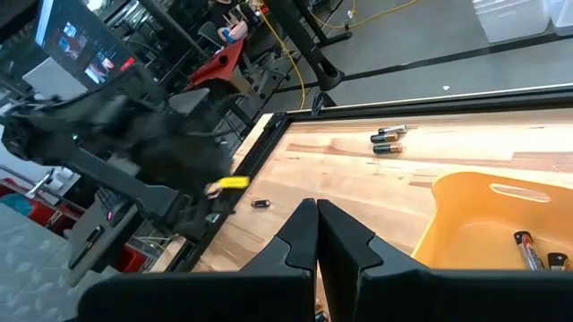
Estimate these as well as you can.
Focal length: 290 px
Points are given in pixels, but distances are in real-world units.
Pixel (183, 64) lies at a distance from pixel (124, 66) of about 2.77 m.
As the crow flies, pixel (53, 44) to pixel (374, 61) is 2.16 m.
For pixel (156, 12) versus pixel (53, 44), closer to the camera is pixel (53, 44).
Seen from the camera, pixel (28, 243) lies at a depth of 1.71 m.
